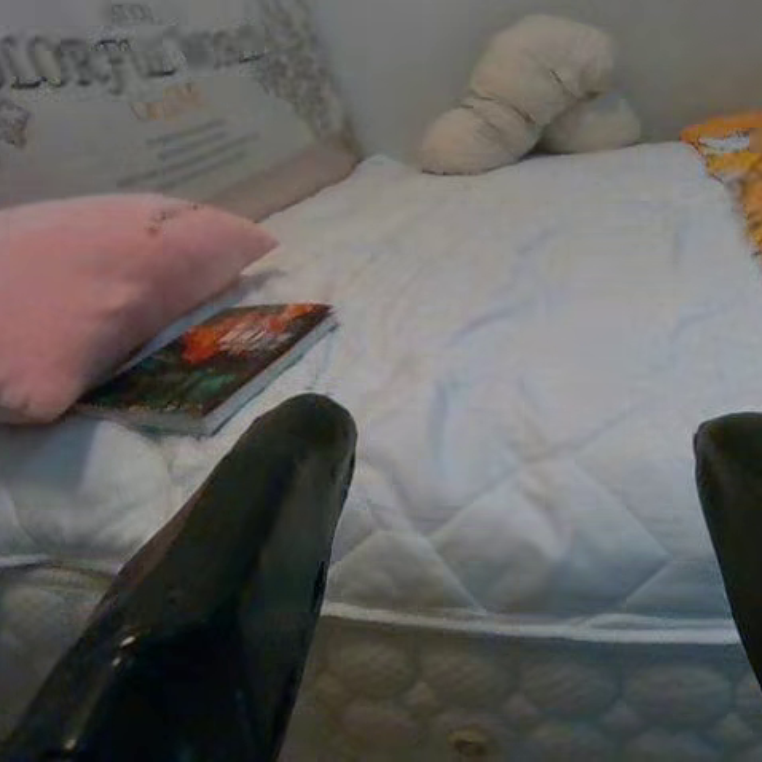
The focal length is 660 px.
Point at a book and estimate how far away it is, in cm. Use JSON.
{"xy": [214, 364], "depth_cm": 57.7}
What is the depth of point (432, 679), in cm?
40.7
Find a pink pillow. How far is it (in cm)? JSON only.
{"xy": [72, 295], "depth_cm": 54.7}
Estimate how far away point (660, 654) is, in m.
0.373
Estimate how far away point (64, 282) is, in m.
0.550
